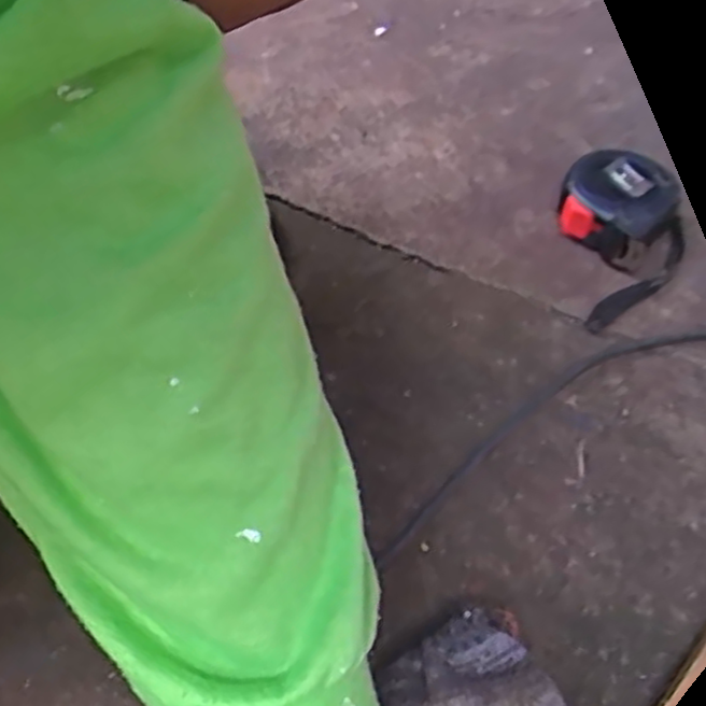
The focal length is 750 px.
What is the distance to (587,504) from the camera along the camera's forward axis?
40.0 cm

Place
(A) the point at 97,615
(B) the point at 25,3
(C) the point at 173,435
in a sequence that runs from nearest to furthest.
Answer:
1. (B) the point at 25,3
2. (C) the point at 173,435
3. (A) the point at 97,615

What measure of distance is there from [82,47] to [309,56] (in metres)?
0.538

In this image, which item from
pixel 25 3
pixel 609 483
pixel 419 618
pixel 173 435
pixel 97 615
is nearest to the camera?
pixel 25 3

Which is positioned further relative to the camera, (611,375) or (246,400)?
(611,375)

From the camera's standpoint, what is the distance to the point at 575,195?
50.6 centimetres

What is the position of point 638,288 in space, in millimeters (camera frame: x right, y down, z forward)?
(191, -43, 498)

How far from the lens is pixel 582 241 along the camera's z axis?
0.509 metres

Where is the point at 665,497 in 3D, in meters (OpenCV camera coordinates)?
(0.169, 0.078, 0.404)

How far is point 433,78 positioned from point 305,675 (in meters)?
0.551

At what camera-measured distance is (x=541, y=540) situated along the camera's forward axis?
0.386 m

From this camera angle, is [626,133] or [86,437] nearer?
[86,437]

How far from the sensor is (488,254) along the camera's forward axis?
0.510 m

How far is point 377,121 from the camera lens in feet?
1.962

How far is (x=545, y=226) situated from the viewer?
20.74 inches

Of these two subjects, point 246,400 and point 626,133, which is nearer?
point 246,400

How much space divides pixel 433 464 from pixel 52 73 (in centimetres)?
29.8

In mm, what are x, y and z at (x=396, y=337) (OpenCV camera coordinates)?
(27, -10, 465)

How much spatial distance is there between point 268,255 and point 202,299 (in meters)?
0.027

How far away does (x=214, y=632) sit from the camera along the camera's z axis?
0.668 ft

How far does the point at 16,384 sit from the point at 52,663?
0.664ft

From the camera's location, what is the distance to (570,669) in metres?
0.349

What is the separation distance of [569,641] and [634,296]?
0.238m
